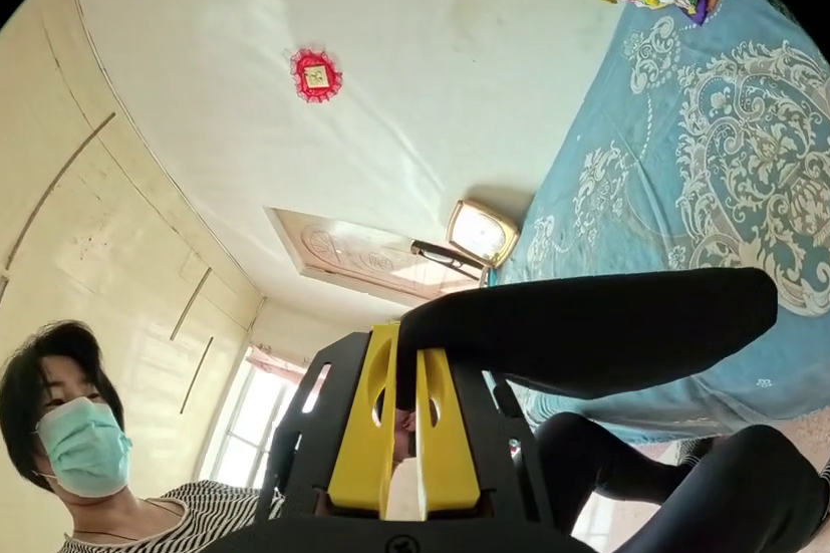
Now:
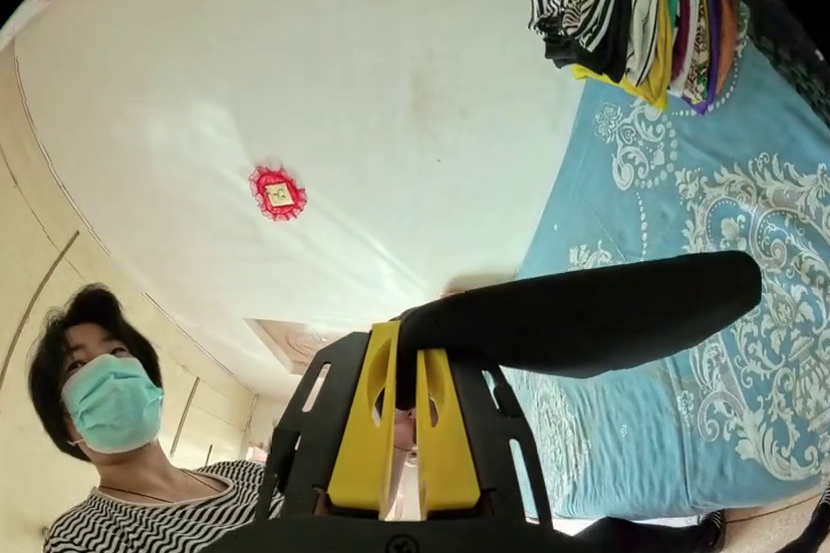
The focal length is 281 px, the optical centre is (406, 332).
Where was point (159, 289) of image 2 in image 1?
[183, 174]
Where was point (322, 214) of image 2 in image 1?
[355, 101]
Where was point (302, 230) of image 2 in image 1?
[333, 115]
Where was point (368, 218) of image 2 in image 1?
[399, 109]
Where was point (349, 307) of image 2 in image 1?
[369, 203]
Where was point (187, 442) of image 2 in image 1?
[187, 334]
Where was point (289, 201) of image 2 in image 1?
[325, 83]
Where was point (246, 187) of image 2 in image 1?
[286, 67]
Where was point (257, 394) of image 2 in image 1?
[265, 297]
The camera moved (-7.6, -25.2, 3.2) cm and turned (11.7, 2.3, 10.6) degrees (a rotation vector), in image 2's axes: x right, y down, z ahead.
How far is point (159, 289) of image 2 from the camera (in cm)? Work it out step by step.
In image 1: (183, 174)
Lens distortion: too large to triangulate
Estimated depth: about 194.3 cm
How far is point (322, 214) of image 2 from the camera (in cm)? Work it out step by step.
In image 1: (355, 101)
Lens distortion: too large to triangulate
Estimated depth: about 123.6 cm
